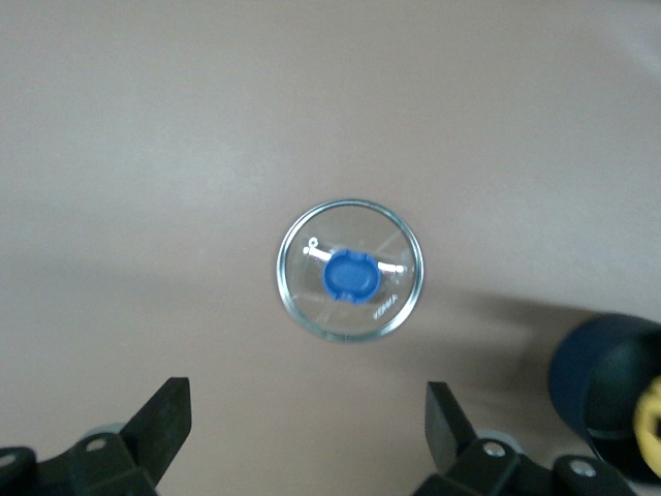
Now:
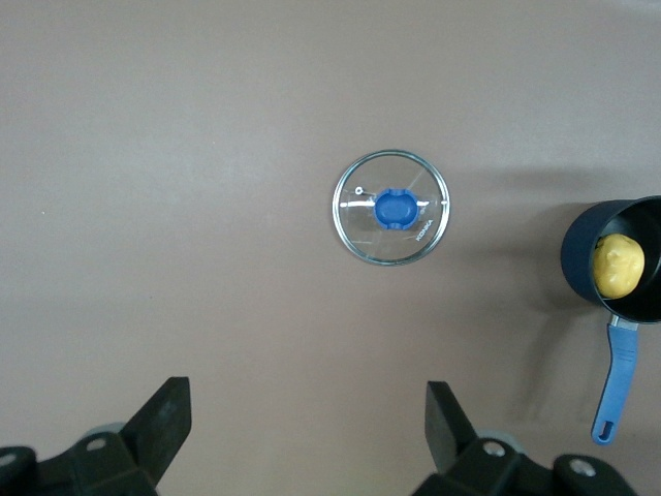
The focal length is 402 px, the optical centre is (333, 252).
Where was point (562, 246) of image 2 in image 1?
[553, 358]
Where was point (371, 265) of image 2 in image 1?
[312, 334]
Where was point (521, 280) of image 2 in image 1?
[494, 390]
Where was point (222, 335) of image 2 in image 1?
[115, 383]
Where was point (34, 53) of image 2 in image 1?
out of view
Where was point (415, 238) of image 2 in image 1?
[373, 314]
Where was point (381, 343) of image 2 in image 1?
[308, 433]
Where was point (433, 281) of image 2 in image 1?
[385, 370]
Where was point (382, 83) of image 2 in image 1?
[367, 117]
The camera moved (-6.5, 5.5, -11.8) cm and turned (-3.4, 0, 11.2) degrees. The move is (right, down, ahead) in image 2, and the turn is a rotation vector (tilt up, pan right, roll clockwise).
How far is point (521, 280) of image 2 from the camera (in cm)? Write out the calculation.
Same point in image 1: (494, 390)
Lens distortion: small
With the camera's turn undone = (494, 390) rotated by (3.4, 0, -11.2) degrees = (512, 331)
Parallax in y = 331 - 280 = 51 px
Pixels from centre = 331 - 252 = 79 px
Depth = (focal length * move down - pixels from centre * move ahead) / parallax = (402 * 5.5 - 79 * (-11.8)) / 51 = (2211 - (-932.2)) / 51 = 3143.2 / 51 = 61.6 cm
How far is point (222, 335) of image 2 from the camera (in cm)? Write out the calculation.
Same point in image 1: (115, 383)
Lens distortion: small
With the camera's turn undone = (115, 383) rotated by (3.4, 0, -11.2) degrees = (146, 396)
Parallax in x = 146 - 222 = -76 px
Pixels from centre = 146 - 333 = -187 px
Depth = (focal length * move right - pixels from centre * move ahead) / parallax = (402 * (-6.5) - (-187) * (-11.8)) / (-76) = (-2613 - 2206.6) / (-76) = -4819.6 / (-76) = 63.4 cm
